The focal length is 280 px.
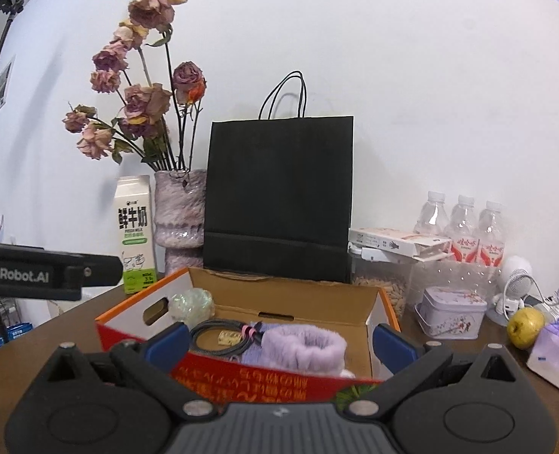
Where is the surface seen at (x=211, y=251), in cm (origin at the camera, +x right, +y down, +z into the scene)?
(-12.2, 4.2, 49.8)

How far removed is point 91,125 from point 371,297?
0.575m

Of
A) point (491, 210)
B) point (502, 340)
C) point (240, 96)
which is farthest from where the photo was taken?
point (240, 96)

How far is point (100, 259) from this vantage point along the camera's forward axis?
13.9 centimetres

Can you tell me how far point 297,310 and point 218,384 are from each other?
229 mm

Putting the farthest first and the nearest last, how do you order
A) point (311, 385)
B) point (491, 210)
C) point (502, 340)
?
point (491, 210), point (502, 340), point (311, 385)

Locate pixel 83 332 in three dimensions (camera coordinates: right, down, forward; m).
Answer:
(-0.314, 0.157, 0.346)

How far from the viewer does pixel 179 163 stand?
48.9cm

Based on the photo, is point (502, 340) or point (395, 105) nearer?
point (502, 340)

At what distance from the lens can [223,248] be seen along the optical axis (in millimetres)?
490

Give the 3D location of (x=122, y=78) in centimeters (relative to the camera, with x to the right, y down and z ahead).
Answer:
(-44.6, -44.1, 63.9)

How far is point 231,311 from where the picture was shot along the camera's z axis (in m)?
0.460

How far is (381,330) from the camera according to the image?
0.119m

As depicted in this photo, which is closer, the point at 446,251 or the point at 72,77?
the point at 446,251

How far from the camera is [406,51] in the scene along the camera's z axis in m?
0.446

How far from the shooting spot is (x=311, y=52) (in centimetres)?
50.4

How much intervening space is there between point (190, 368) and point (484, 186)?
1.869 ft

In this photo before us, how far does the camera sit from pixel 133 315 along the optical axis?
1.038 ft

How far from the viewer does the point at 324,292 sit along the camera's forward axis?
0.424 metres

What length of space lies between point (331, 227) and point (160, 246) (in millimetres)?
357

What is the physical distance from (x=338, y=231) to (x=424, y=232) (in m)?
0.172

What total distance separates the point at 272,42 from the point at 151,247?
0.501 meters
